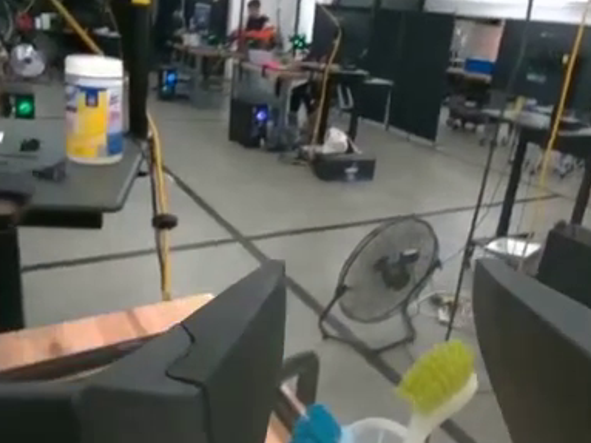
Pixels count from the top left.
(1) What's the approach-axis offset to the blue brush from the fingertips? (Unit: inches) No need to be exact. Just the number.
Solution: 8
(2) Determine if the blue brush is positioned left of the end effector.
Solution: yes
